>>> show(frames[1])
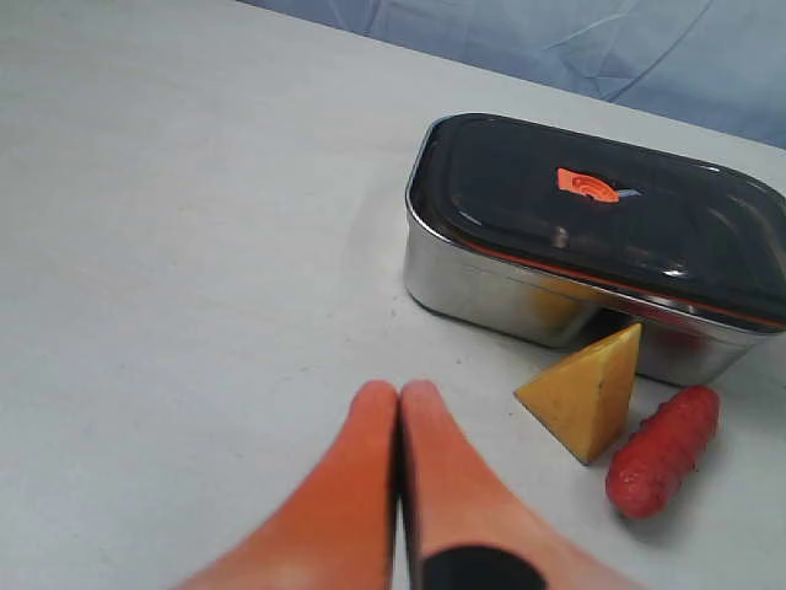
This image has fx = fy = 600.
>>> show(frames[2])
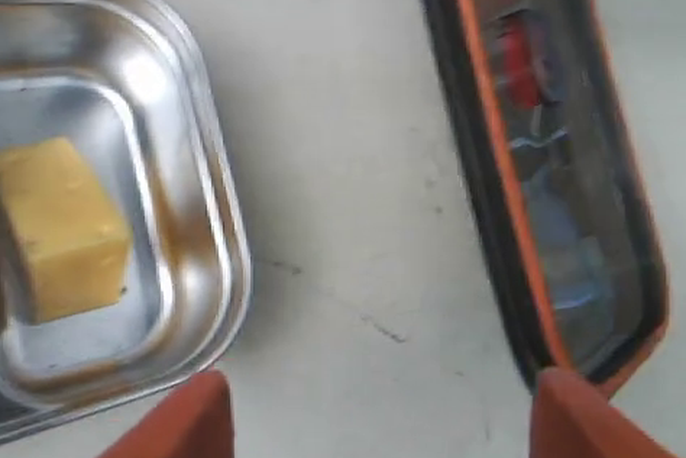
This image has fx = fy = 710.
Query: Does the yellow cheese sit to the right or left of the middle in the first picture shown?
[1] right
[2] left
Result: 1
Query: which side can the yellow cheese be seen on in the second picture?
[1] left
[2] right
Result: 1
